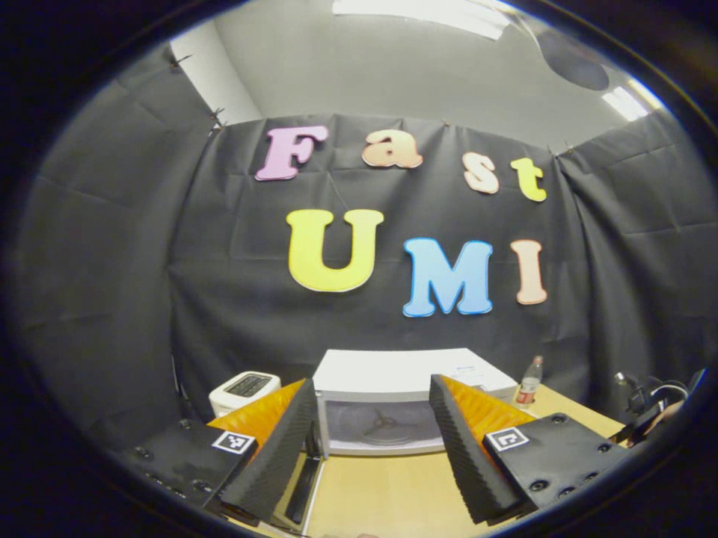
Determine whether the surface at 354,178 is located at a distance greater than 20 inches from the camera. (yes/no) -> Yes.
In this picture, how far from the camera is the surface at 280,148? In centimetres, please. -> Close to 88.1 centimetres.
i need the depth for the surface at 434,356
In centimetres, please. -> It's 57.9 centimetres away.
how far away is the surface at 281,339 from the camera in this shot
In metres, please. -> It's roughly 0.760 metres from the lens.
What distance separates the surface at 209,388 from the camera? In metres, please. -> It's 0.751 metres away.
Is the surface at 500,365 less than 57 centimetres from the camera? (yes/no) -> No.
